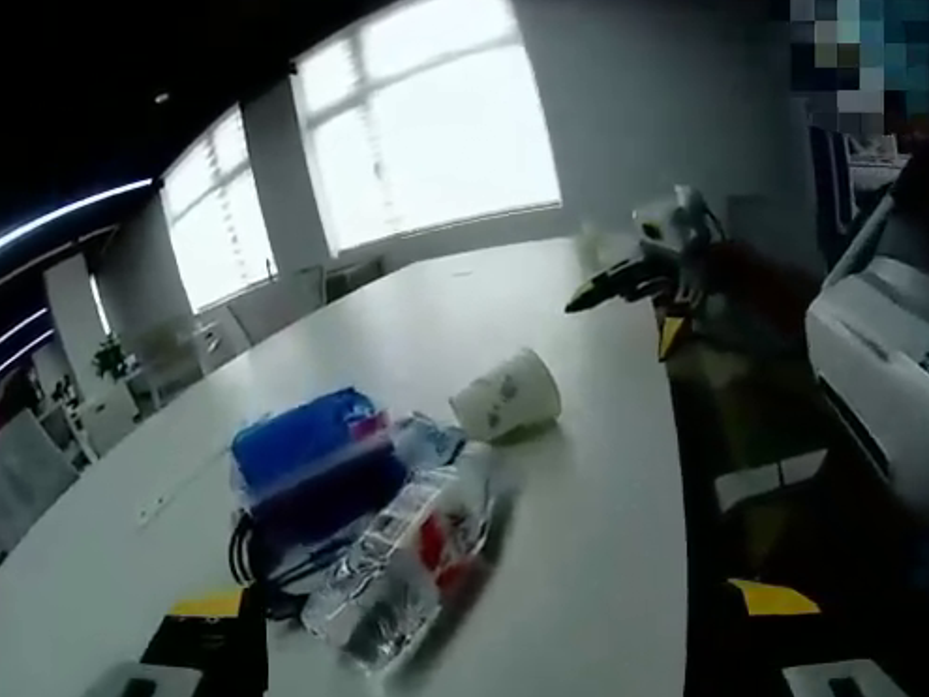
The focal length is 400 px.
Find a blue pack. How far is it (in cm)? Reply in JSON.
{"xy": [297, 449], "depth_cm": 28.7}
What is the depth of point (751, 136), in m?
1.495
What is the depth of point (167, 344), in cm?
202.9
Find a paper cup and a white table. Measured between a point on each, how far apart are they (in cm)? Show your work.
Paper cup: at (509, 395), depth ≈ 33.7 cm
White table: at (563, 547), depth ≈ 24.4 cm
Difference across the image ≈ 10.6 cm
Depth difference = 33.7 − 24.4 = 9.3 cm
Total distance = √(difference across the image² + depth difference²) = √(10.6² + 9.3²) = 14.1 cm
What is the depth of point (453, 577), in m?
0.222
